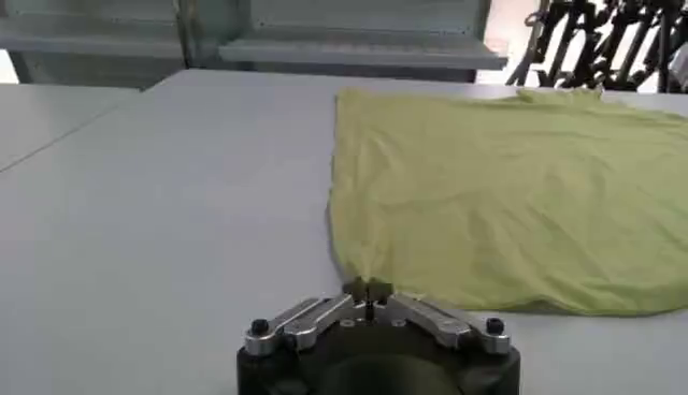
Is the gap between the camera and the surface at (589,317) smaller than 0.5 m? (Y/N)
Y.
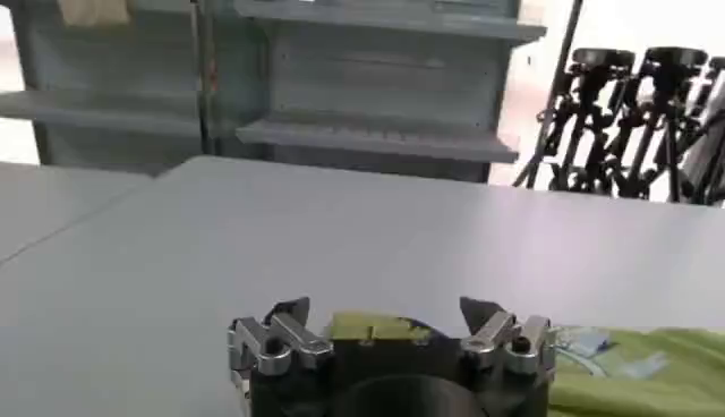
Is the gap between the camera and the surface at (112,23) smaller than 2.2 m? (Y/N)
Y.
